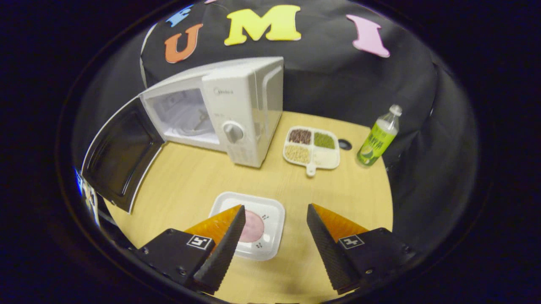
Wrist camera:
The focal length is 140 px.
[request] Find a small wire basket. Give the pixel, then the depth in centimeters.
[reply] not visible
[request] Where in the image can you see the open microwave?
[reply] (219, 114)
[request] Give the pixel coordinates of a food plate.
[reply] (250, 226)
